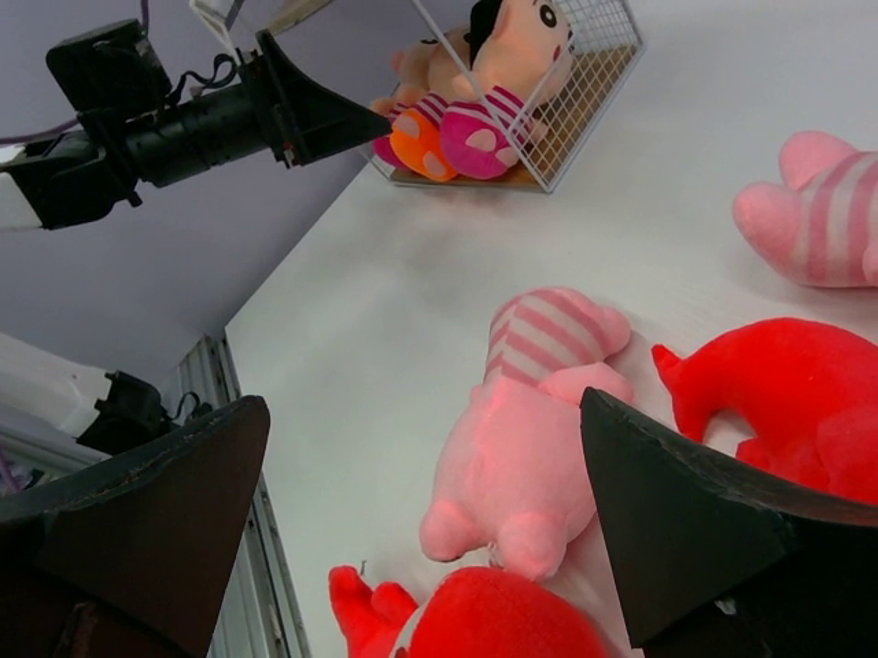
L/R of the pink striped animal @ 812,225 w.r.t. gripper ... right
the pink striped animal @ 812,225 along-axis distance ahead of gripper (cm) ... 14.1
